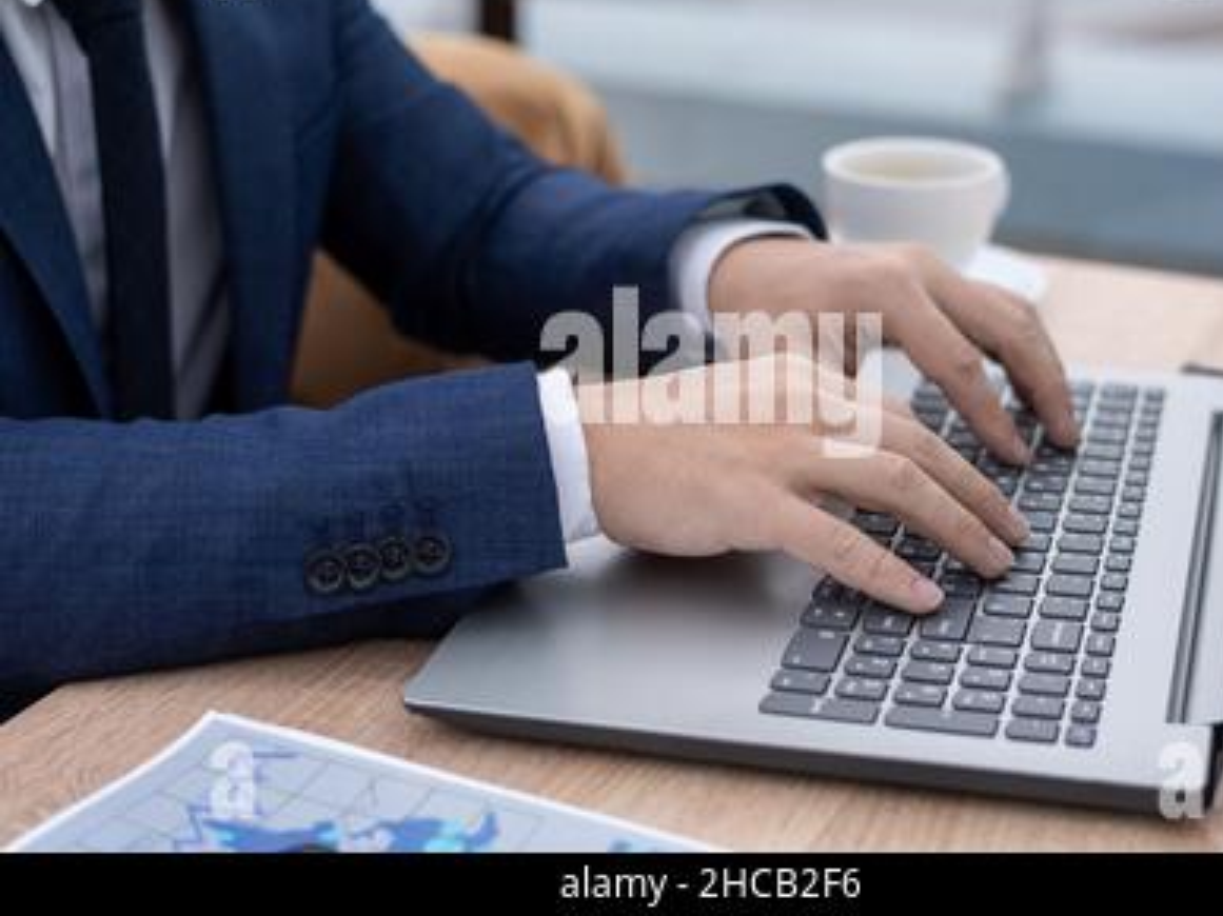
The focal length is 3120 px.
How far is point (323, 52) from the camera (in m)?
1.52
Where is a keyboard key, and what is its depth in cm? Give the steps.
Pixel: (820, 709)
Endpoints: (763, 702), (876, 715)
Size in pixels = sqrt((876 - 763)^2 + (715 - 702)^2) = 114 px
True size ≈ 4.0 cm
Depth = focal length * true size / size in pixels = 3120 * 4.0 / 114 = 109.5 cm
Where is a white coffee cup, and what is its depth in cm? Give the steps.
Pixel: (918, 194)
Endpoints: (826, 184), (1006, 203)
Size in pixels = sqrt((1006 - 826)^2 + (203 - 184)^2) = 181 px
True size ≈ 8.9 cm
Depth = focal length * true size / size in pixels = 3120 * 8.9 / 181 = 153.4 cm
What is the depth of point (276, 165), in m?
1.46
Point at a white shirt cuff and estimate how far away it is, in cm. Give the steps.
Pixel: (567, 456)
Endpoints: (551, 371), (583, 538)
Size in pixels = sqrt((583 - 551)^2 + (538 - 371)^2) = 170 px
True size ≈ 6.4 cm
Depth = focal length * true size / size in pixels = 3120 * 6.4 / 170 = 117.5 cm
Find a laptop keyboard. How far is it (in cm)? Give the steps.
Pixel: (1006, 620)
Endpoints: (835, 721), (1164, 405)
Size in pixels = sqrt((1164 - 835)^2 + (721 - 405)^2) = 456 px
True size ≈ 16.5 cm
Depth = focal length * true size / size in pixels = 3120 * 16.5 / 456 = 112.9 cm
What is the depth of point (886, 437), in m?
1.18
